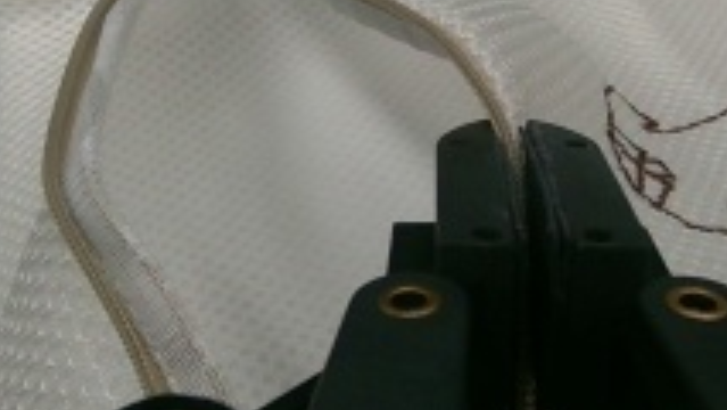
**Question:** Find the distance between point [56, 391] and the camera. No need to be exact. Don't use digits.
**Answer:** Fifteen centimetres

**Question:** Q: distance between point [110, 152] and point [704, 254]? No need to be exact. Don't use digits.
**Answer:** Fifteen centimetres

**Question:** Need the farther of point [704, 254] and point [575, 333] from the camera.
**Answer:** Point [704, 254]

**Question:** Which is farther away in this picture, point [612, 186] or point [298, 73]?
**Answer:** Point [298, 73]

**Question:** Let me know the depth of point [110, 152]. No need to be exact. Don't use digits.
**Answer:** Nineteen centimetres

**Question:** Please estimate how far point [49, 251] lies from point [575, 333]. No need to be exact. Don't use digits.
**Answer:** Thirteen centimetres

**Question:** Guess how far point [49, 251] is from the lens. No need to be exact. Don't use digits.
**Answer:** Eighteen centimetres

